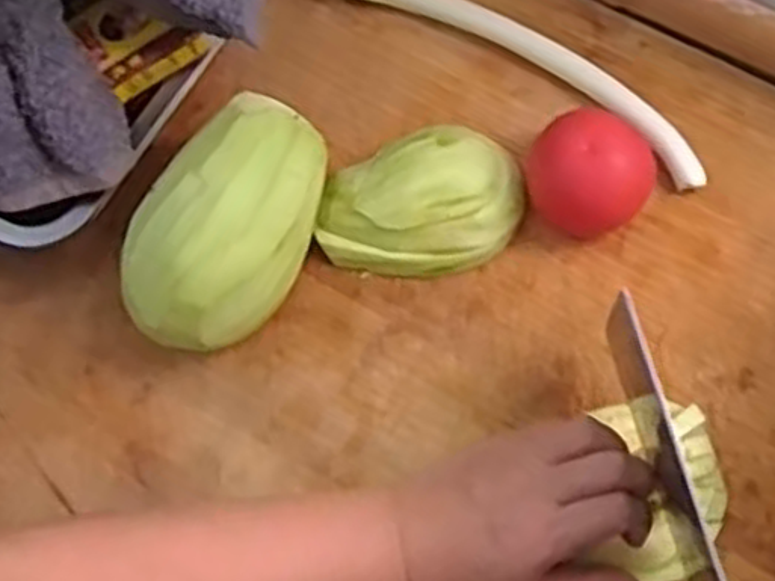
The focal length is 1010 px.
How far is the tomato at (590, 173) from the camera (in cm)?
56.7
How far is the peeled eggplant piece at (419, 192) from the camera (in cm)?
57.3
